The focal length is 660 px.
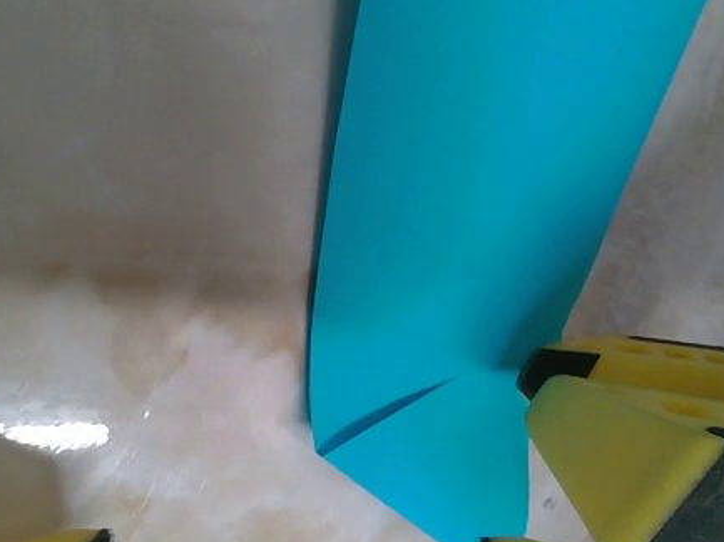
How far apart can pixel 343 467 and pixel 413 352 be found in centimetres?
2.9

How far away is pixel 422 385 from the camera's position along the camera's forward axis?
149 mm

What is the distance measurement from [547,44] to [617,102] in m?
0.040

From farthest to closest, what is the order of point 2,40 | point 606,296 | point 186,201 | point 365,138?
point 606,296 → point 365,138 → point 186,201 → point 2,40

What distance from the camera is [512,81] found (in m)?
0.133

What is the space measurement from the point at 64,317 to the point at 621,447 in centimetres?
11.5

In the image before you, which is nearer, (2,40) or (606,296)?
(2,40)

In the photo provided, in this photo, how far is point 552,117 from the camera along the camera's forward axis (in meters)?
0.149

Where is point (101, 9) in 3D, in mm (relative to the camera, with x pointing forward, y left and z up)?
(72, 29, 29)

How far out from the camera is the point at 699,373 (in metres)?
0.181

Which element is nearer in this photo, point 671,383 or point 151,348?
point 151,348

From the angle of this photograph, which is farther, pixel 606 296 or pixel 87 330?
pixel 606 296

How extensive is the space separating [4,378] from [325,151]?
0.186ft

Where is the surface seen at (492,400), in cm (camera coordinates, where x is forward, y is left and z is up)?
(17.8, -3.4, -3.5)

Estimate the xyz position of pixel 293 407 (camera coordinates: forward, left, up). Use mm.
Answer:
(119, 13, -25)

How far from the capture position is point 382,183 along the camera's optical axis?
116mm

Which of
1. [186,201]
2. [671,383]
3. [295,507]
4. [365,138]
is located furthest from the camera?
[671,383]

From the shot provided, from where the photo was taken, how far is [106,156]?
77 millimetres

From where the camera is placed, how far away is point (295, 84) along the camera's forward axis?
95 mm

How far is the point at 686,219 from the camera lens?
0.240 meters

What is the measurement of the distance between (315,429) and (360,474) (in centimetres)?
2.4

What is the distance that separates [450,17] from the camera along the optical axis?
114 millimetres

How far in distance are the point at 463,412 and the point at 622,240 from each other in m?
0.076
